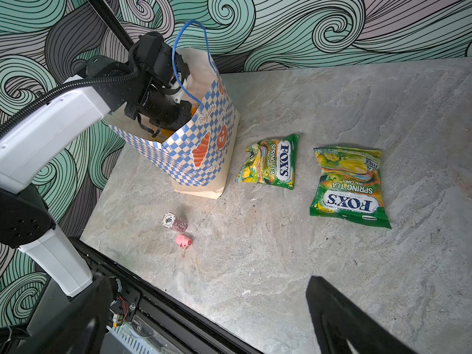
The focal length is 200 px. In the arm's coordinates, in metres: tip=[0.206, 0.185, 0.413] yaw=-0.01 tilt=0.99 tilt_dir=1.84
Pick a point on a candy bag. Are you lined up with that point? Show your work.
Candy bag: at (348, 198)
Spot straight below the gripper: (278, 282)
Offset right in the picture ≈ 0.163 m
Offset up in the picture ≈ 0.145 m
Picture right, in the arm's axes = (cos(yaw), sin(yaw)) = (cos(-0.01), sin(-0.01)) = (1.000, -0.010)
Picture up, in the arm's axes = (-sin(yaw), cos(yaw)) = (0.010, 1.000)
Move = offset right × picture right + offset up × picture up = 0.163 × (1.000, -0.010) + 0.145 × (0.010, 1.000) = (0.164, 0.143) m
Goal = tip + move = (0.206, 0.185) + (0.164, 0.143) = (0.370, 0.328) m
Distance to move = √(0.164² + 0.143²) = 0.218 m
Lined up (within 0.02 m)? 0.218 ≥ 0.02, so no
